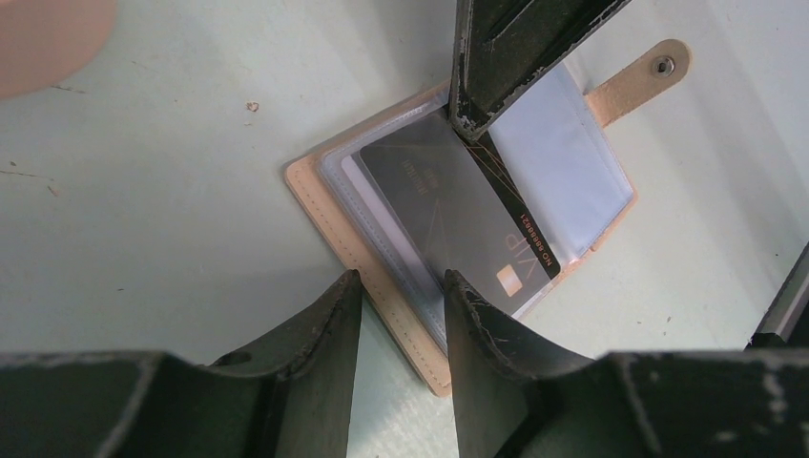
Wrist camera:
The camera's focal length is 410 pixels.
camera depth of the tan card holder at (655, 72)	19.2cm
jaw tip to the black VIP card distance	3.5cm
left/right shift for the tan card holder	Right: 12.0cm
